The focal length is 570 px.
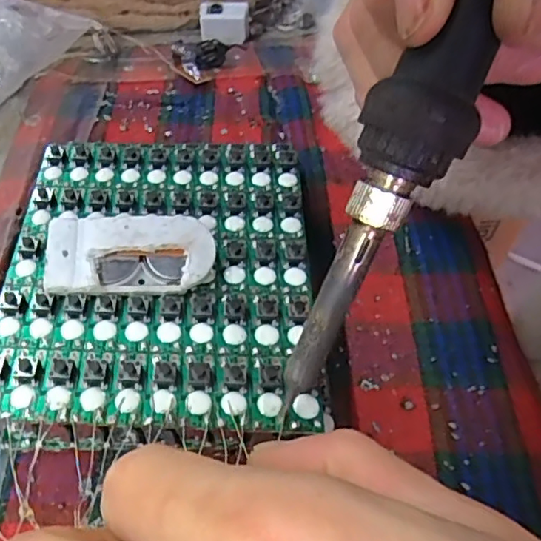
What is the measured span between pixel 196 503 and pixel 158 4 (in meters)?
0.299

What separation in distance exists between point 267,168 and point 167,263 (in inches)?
2.41

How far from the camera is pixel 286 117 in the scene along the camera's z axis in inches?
11.02

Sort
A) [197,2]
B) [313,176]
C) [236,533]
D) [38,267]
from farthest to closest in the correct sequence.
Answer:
1. [197,2]
2. [313,176]
3. [38,267]
4. [236,533]

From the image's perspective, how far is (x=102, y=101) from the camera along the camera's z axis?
27.9cm

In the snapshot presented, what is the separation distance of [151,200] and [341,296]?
8.6cm

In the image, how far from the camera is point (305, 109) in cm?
28.3

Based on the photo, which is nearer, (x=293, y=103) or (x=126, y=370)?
(x=126, y=370)

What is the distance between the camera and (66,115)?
0.267 m

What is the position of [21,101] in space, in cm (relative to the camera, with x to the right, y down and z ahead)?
(-12.6, -8.6, 27.6)

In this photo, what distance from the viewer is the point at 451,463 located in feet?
0.582

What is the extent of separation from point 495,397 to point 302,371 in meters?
0.084

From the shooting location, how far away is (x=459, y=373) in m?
0.197

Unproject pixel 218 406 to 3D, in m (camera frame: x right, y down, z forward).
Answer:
(-0.014, 0.036, 0.152)

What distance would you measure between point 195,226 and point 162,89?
0.142m

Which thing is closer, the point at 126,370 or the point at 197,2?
the point at 126,370

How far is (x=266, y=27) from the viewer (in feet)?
1.106

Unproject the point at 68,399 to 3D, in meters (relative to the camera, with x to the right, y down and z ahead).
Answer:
(-0.054, 0.035, 0.149)

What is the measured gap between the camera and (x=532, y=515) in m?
0.171

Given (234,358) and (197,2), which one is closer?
(234,358)

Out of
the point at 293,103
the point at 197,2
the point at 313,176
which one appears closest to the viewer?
the point at 313,176

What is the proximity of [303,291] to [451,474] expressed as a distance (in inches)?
2.67

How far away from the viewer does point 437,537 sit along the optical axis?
77 millimetres
